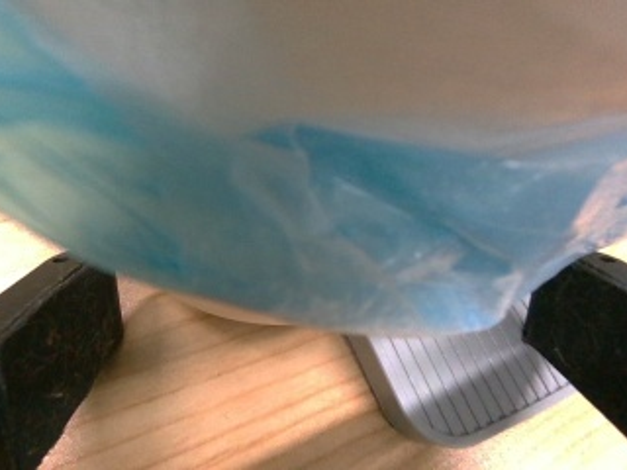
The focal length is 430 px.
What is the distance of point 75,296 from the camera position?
2.68 inches

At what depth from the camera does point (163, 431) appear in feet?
0.28

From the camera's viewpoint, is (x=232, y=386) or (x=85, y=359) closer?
(x=85, y=359)

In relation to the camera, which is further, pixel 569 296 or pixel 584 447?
pixel 584 447

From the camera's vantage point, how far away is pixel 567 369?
0.08 meters

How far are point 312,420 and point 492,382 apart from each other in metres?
0.04

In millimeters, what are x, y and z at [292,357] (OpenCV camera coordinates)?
(-5, 29, 99)

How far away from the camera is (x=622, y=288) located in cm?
7.0

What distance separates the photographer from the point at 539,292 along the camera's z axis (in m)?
0.09

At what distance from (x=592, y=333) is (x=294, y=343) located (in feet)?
0.19

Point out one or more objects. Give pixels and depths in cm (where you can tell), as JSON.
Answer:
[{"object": "hanging liner", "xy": [255, 196]}, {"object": "grey ribbed pedal", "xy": [461, 382], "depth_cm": 9.8}]

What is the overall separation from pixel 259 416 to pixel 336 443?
0.057 feet

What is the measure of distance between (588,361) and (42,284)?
93 millimetres

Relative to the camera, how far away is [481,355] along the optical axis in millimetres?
97

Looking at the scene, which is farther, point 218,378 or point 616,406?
point 218,378

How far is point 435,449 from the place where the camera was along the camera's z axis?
0.312 feet

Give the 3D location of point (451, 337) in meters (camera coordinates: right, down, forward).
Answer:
(0.032, 0.024, 0.103)

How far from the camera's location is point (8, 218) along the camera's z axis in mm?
100
